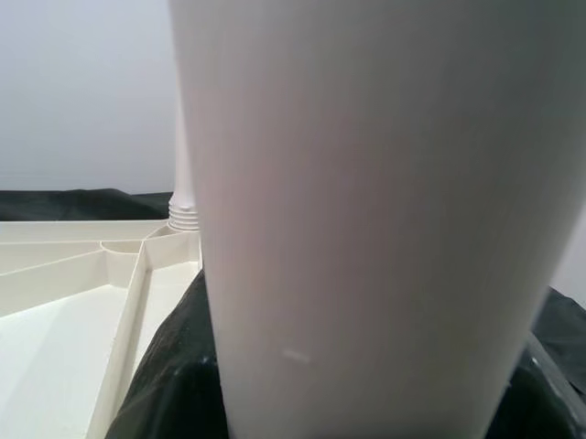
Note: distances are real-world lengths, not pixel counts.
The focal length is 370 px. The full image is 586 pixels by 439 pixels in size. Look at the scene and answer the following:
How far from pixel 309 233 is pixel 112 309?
0.921 feet

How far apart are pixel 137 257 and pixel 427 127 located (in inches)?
11.89

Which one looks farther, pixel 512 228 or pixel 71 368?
pixel 71 368

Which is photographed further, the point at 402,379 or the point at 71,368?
the point at 71,368

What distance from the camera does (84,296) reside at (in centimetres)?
29.7

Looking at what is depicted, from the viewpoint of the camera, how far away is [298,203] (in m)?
0.050

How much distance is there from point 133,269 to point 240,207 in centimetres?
30.0

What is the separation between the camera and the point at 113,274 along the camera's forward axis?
315 millimetres

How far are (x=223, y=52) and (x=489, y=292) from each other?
0.050 metres

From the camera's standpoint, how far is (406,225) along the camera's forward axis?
49mm

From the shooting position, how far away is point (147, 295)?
0.284 m

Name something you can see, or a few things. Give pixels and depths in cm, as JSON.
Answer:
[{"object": "leg", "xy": [367, 210], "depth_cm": 4.9}]

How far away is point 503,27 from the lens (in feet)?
0.135

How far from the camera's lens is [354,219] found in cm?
4.9

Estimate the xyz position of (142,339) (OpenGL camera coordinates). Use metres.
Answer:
(-0.097, -0.081, -0.237)

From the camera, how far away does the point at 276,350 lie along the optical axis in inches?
2.33

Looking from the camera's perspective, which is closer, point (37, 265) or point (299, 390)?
point (299, 390)

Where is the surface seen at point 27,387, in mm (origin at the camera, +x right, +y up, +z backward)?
(-147, -96, -205)
